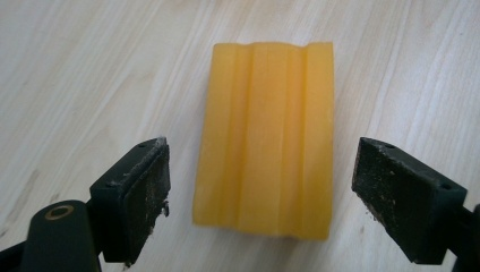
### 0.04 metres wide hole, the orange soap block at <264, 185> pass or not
no

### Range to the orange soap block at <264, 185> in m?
The orange soap block at <264, 185> has a depth from the camera of 0.126 metres.

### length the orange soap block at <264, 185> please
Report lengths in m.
The estimate for the length of the orange soap block at <264, 185> is 0.104 metres.

